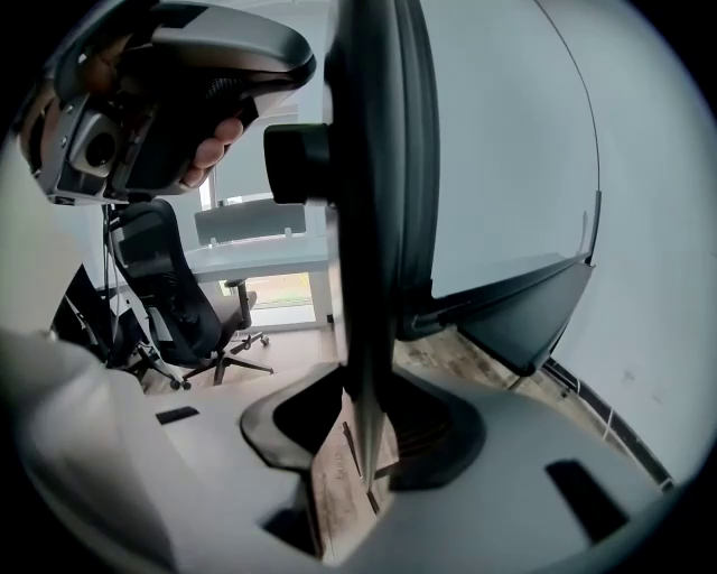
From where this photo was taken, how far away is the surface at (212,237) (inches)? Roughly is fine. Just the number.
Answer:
36
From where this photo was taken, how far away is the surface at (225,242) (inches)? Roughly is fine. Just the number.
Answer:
37
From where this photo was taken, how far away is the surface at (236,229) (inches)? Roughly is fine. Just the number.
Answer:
37
